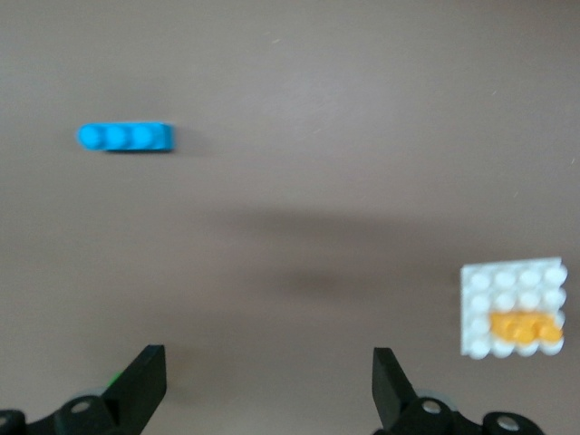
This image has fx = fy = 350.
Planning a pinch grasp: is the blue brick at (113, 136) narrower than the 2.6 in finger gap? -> Yes.
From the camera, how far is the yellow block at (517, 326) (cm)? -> 44.1 cm.
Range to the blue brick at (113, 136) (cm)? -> 41.0 cm.
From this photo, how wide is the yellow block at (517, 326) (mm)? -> 41 mm.
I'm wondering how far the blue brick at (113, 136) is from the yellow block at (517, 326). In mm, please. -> 547 mm.
